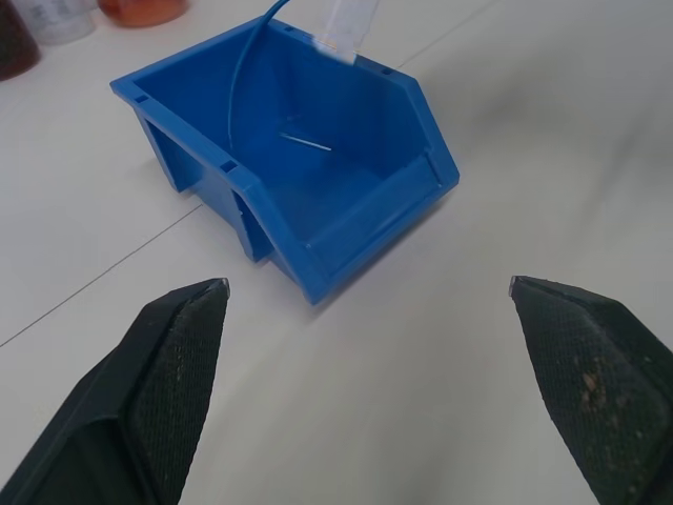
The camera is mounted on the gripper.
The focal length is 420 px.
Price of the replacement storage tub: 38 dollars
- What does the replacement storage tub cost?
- 38 dollars
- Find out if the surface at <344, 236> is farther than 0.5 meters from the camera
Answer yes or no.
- no
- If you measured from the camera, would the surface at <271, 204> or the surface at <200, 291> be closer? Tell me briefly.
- The surface at <200, 291>, it seems.
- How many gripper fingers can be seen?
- Two gripper fingers
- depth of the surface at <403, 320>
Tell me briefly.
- I'd estimate 0.229 meters.
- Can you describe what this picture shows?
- An open blue plastic bin with a thin blue cable running into it sits on a white surface, with two dark gripper fingers in the foreground and a few containers at the top left.
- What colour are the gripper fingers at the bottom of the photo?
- The gripper fingers are black.
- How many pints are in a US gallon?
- There are 8 pints in a US gallon.
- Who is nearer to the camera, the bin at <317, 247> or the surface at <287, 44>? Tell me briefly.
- Closer: the bin at <317, 247>
